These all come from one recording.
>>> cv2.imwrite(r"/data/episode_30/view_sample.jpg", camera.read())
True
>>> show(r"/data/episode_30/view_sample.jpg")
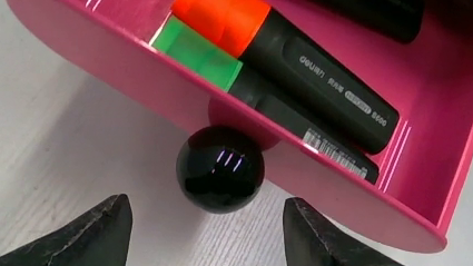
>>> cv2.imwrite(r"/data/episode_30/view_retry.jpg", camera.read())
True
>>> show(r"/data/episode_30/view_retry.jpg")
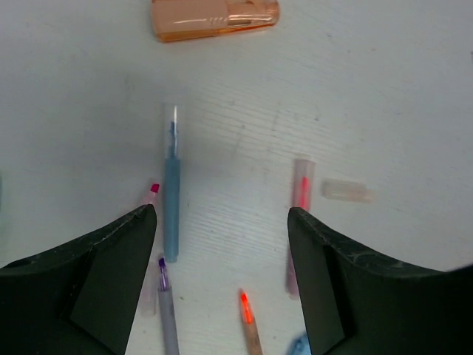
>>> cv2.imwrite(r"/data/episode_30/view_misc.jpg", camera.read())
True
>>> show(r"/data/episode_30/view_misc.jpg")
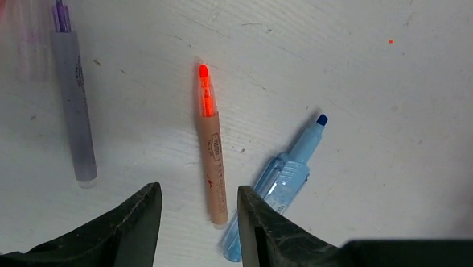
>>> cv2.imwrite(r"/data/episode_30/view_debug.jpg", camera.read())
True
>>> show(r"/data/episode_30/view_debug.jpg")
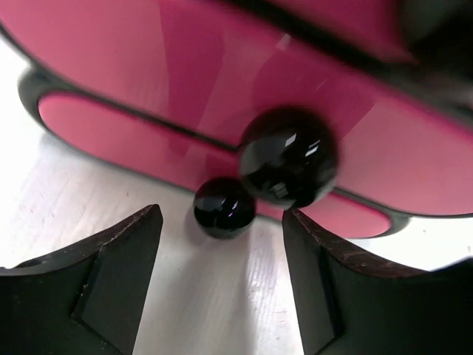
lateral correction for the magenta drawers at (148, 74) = left
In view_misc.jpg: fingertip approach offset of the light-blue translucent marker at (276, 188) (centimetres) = 2.7
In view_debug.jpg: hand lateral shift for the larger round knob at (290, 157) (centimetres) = right by 2.3
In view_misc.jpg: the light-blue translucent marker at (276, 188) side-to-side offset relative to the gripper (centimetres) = right by 4.7
